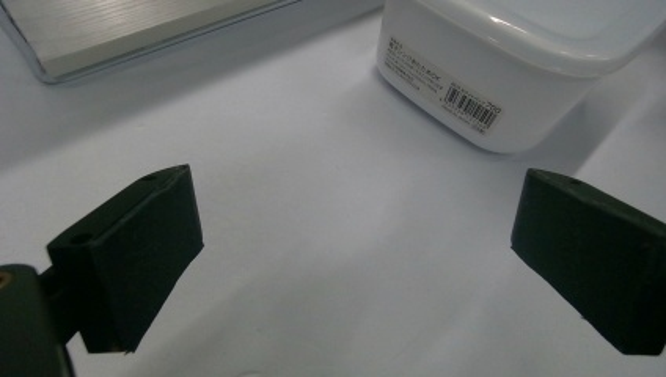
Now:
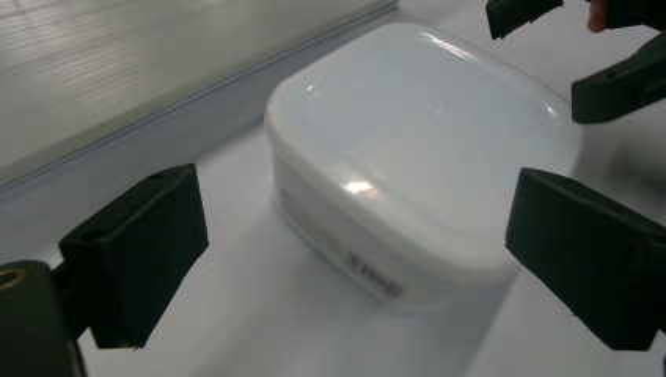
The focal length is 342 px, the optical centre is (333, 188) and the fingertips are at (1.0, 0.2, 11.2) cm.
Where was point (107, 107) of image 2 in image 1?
out of view
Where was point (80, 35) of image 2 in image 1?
out of view
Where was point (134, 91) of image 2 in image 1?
out of view
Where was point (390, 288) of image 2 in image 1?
[485, 115]
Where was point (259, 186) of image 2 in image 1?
[362, 60]
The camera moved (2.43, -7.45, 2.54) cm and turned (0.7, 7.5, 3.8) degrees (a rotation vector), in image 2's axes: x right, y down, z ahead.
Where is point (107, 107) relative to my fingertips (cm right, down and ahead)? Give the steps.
In image 1: out of view, so can't triangulate
Estimated depth ~ 18.3 cm
Right of the camera = (x - centre x) * depth / focal length = (107 - 333) * 18.3 / 342 = -12.1 cm
Down from the camera = (y - centre y) * depth / focal length = (107 - 188) * 18.3 / 342 = -4.3 cm
Offset = (right, down, depth) - fingertips = (-12.1, -4.3, 18.3) - (1.0, 0.2, 11.2) = (-13.1, -4.5, 7.1) cm
Would closing now pinch that exact spot? no
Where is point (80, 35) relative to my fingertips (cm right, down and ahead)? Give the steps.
In image 1: out of view, so can't triangulate
Estimated depth ~ 21.8 cm
Right of the camera ~ -16.3 cm
Down from the camera ~ -9.9 cm
Offset = (right, down, depth) - fingertips = (-16.3, -9.9, 21.8) - (1.0, 0.2, 11.2) = (-17.3, -10.1, 10.6) cm
Would closing now pinch that exact spot? no
